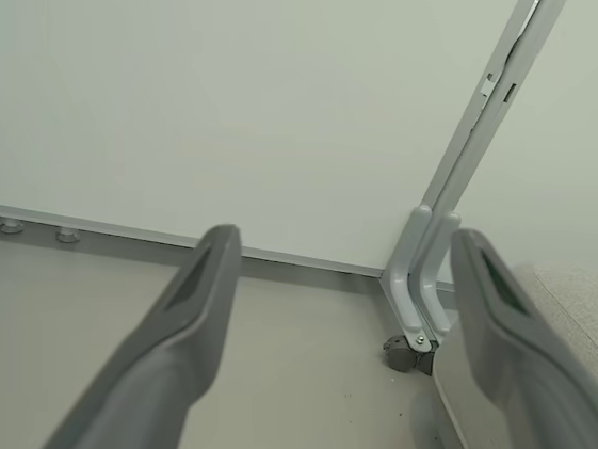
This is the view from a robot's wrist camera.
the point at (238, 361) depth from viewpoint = 81 centimeters.
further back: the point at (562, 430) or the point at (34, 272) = The point at (34, 272).
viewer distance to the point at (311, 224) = 94 centimeters.
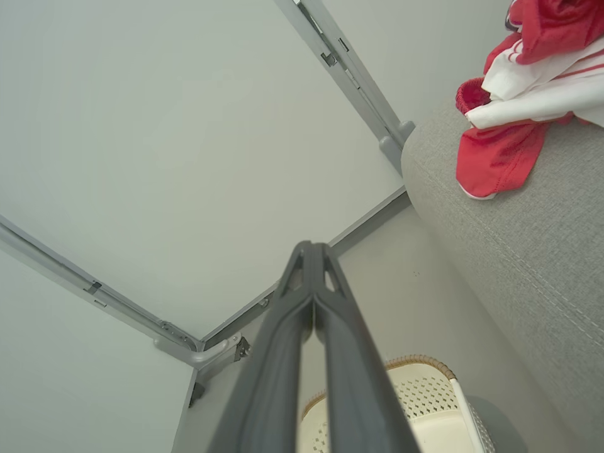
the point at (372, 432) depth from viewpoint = 5 centimeters.
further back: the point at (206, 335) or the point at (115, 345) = The point at (206, 335).
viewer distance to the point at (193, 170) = 85 centimeters.
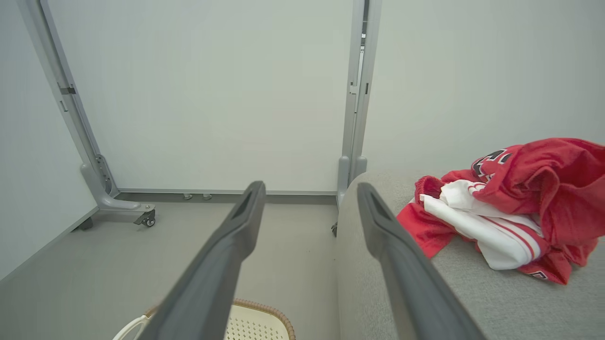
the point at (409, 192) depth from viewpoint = 43 centimeters.
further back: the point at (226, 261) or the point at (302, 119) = The point at (302, 119).
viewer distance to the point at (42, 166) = 65 centimeters.
